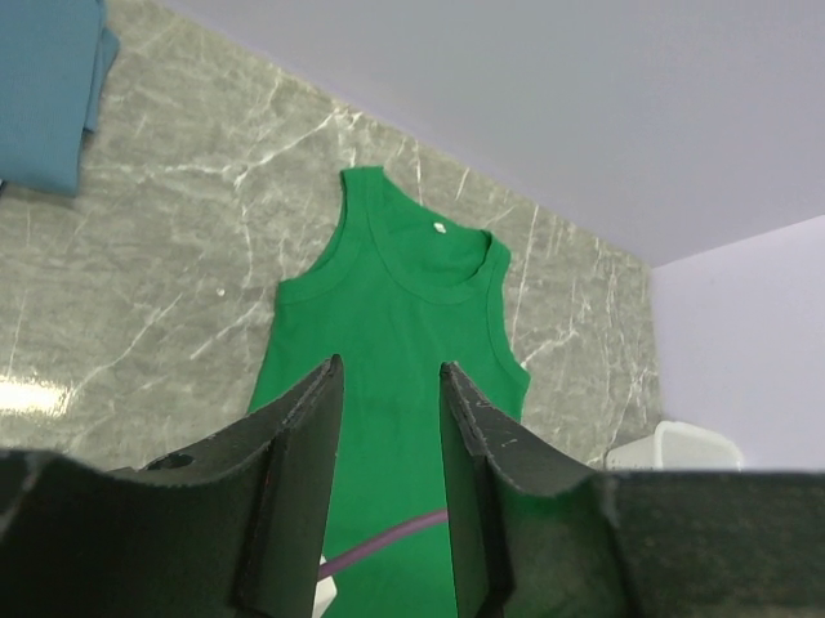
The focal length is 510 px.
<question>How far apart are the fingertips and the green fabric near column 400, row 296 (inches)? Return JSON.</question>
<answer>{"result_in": 17.2}</answer>
